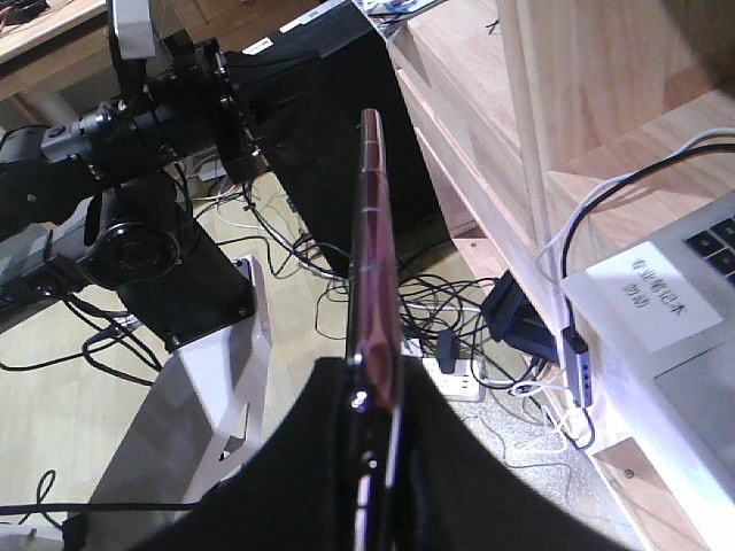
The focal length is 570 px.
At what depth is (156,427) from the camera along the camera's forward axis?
54.2 cm

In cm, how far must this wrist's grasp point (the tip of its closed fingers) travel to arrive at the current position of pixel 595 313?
32.2

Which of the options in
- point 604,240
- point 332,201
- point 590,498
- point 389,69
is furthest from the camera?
point 332,201

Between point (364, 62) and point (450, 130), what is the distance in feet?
1.66

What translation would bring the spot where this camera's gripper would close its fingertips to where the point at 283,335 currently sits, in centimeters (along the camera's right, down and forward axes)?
(-23.1, 18.1, 142.0)

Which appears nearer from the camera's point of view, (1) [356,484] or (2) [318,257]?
(1) [356,484]

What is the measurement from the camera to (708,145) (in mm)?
458

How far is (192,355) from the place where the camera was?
49.9 cm

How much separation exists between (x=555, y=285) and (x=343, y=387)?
24.12 inches

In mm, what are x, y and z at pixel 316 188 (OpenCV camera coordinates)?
(-127, -172, 1398)

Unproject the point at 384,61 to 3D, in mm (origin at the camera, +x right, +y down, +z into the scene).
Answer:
(36, -443, 1278)

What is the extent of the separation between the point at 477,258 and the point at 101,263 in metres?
1.03

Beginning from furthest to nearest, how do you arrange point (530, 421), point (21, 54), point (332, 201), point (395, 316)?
1. point (21, 54)
2. point (332, 201)
3. point (530, 421)
4. point (395, 316)

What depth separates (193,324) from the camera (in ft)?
1.65

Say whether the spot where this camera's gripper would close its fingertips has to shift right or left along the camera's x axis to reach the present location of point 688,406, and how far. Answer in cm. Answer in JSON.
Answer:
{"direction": "right", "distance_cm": 19.1}

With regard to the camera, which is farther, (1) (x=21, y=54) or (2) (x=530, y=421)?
(1) (x=21, y=54)

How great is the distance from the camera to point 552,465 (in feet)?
3.60

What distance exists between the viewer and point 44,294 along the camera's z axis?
1.598ft

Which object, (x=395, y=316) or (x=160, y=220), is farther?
(x=160, y=220)

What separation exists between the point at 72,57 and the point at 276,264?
830 mm

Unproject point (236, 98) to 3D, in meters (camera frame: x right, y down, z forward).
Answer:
(-0.094, -0.115, 0.407)

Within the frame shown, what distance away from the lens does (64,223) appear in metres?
0.44

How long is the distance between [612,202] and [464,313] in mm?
928

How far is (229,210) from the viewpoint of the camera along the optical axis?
6.565 ft

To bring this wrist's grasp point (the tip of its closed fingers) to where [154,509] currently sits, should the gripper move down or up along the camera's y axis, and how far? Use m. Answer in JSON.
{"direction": "down", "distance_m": 0.182}

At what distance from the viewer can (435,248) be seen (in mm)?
1554

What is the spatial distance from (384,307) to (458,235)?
131.3cm
